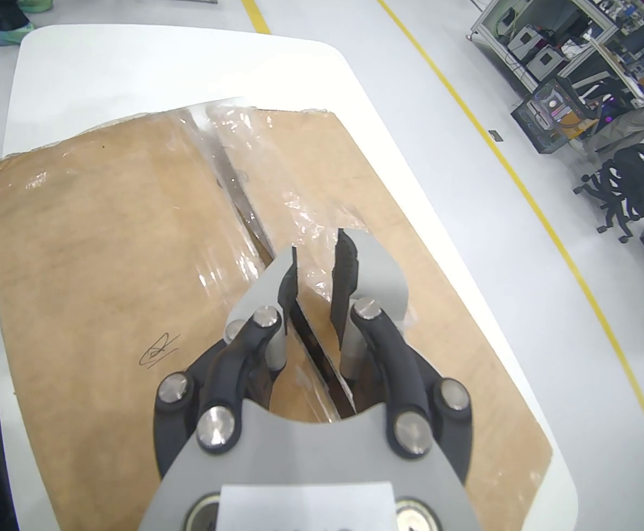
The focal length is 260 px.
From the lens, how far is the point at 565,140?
80.09 inches

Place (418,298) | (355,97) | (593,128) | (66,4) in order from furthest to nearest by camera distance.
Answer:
(593,128) > (66,4) > (355,97) > (418,298)

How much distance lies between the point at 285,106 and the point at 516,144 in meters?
2.395

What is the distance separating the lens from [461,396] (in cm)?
6.8

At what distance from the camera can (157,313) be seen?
4.88 inches

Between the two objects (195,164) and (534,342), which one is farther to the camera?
(534,342)

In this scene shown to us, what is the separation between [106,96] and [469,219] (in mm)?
1597

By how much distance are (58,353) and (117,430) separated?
0.043 metres

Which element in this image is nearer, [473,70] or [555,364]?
[555,364]

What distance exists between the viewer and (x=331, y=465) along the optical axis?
5.4cm

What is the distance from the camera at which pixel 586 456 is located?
3.798 feet

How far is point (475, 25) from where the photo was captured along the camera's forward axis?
249.8cm

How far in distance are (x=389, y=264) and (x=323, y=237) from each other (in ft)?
0.249

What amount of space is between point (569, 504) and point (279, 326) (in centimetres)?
54.9

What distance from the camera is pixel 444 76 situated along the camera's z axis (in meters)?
2.029

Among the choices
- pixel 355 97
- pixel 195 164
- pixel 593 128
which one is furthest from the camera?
pixel 593 128

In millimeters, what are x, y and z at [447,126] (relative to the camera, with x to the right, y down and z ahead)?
(870, -972, 1745)

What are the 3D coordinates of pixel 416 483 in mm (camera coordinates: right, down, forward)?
(18, 43, 52)

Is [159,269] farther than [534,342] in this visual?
No

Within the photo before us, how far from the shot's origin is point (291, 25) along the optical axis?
1.573 meters

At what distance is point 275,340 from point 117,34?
610mm

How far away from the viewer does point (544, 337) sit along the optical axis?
133.4cm

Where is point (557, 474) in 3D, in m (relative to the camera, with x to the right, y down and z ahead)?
(0.337, 0.301, 0.349)
